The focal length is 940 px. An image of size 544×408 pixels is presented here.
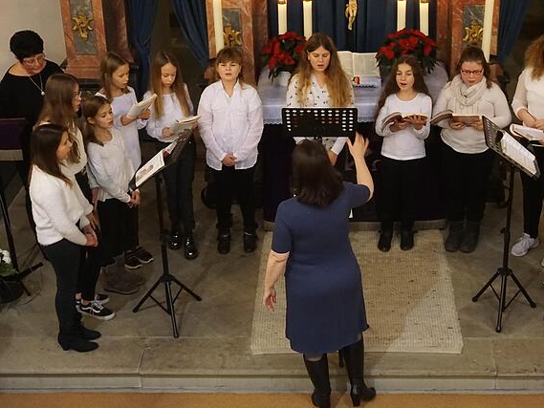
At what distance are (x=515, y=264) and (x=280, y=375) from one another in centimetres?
194

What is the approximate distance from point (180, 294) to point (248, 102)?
134 centimetres

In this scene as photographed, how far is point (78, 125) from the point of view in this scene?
5.80m

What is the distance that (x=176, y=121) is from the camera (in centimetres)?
604

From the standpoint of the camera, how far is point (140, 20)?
7537mm

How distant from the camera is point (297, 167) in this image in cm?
441

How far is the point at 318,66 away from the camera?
6054mm

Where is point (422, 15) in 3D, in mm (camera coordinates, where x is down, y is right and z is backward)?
(-1332, 1061, -6643)

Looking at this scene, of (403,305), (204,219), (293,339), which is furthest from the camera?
(204,219)

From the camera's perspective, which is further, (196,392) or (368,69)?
(368,69)

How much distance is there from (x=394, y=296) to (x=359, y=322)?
1250 millimetres

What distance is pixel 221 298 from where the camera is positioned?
613 cm

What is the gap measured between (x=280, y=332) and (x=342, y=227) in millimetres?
1413

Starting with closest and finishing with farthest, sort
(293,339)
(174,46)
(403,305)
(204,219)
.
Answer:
(293,339) → (403,305) → (204,219) → (174,46)

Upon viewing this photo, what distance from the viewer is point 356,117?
18.4 feet

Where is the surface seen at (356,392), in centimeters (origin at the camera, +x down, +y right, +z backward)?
(103, 46, -514)

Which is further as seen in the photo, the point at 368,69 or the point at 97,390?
the point at 368,69

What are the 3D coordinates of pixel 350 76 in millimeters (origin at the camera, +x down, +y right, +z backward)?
(-916, 565, -6779)

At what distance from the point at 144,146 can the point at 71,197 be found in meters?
3.03

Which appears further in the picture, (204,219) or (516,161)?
(204,219)

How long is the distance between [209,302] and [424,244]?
1.62 metres

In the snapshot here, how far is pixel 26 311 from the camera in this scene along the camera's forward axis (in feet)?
20.1

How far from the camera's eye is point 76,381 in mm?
5534
